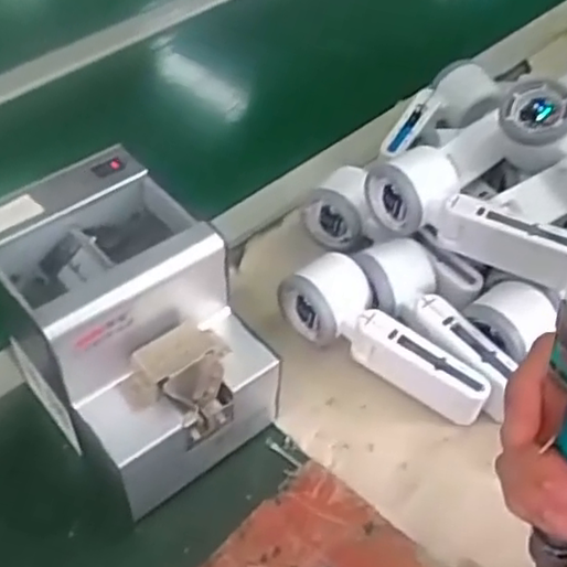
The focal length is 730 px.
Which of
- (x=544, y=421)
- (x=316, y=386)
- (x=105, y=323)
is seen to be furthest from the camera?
(x=316, y=386)

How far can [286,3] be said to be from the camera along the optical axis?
3.359 ft

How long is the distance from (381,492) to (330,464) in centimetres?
3.8

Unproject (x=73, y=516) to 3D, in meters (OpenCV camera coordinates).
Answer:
(-0.137, 0.152, 0.468)

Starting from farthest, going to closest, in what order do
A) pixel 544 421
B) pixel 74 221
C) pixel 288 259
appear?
pixel 288 259 > pixel 74 221 > pixel 544 421

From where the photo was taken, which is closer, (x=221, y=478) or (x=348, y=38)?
(x=221, y=478)

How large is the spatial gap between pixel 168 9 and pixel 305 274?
0.59 metres

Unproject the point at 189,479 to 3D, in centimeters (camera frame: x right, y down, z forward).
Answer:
(-6.1, 12.7, 47.1)

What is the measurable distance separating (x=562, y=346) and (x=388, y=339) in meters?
0.23

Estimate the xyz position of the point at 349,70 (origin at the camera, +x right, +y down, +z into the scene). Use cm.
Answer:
(10.5, -34.4, 118.7)

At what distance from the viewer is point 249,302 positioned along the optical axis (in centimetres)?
57.6

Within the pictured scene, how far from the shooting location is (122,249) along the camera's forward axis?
0.51 metres

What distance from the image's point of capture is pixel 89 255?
1.478ft

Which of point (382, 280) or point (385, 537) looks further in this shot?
point (382, 280)

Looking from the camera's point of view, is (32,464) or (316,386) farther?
(316,386)

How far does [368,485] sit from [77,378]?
205 millimetres

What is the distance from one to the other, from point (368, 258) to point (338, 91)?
0.75 metres

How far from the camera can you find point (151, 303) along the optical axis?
431mm

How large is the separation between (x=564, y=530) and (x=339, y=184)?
36.3 centimetres

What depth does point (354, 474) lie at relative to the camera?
1.631 feet

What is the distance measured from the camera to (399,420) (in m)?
0.53

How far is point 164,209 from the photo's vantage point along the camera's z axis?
476 millimetres

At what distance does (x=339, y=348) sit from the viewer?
55.4cm
